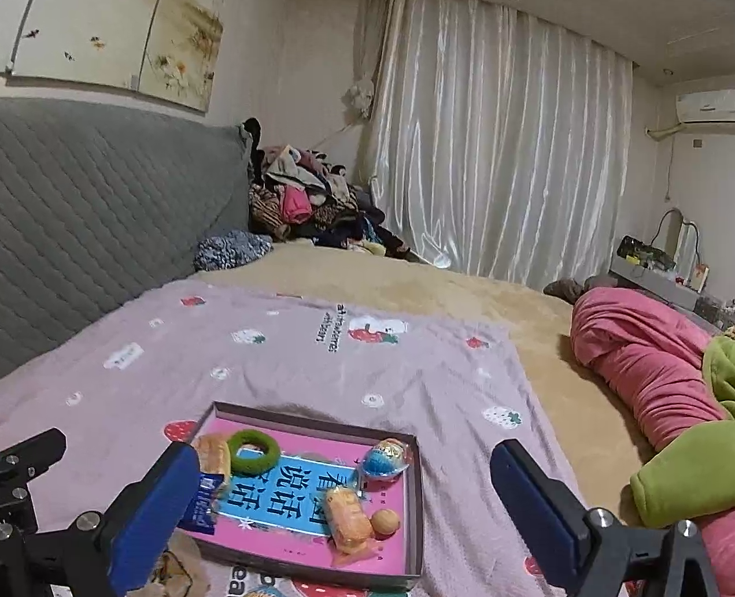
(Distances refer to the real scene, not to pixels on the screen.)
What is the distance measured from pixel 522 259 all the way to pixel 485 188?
0.630 metres

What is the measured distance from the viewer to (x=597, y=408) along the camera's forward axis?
64.6 cm

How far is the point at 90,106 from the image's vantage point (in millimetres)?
669

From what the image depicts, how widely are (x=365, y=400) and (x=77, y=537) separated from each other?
54.0cm

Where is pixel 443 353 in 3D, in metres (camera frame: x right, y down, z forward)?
(0.171, 0.120, 0.776)

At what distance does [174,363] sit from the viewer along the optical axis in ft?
1.879

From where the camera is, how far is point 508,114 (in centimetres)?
228.6

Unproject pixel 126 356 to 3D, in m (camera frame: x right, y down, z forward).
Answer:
(-0.460, 0.098, 0.559)

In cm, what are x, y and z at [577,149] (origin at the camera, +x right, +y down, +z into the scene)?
(169.1, -124.3, 232.0)

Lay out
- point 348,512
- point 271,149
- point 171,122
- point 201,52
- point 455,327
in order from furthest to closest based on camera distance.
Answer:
1. point 271,149
2. point 201,52
3. point 171,122
4. point 455,327
5. point 348,512

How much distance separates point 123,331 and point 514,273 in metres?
2.642

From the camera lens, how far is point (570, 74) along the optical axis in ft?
6.940

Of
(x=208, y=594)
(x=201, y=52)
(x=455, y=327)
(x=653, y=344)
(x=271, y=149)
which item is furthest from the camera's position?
(x=271, y=149)

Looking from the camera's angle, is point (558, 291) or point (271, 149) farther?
point (271, 149)

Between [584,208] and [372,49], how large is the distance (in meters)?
2.093

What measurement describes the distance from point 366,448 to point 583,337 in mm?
664

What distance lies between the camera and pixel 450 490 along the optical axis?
1.337ft

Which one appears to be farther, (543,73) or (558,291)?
(543,73)

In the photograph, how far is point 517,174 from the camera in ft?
7.912

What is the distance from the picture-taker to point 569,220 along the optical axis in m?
2.514

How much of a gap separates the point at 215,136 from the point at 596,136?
2.775 metres

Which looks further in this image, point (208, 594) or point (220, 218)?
point (220, 218)

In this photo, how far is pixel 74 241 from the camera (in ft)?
2.082
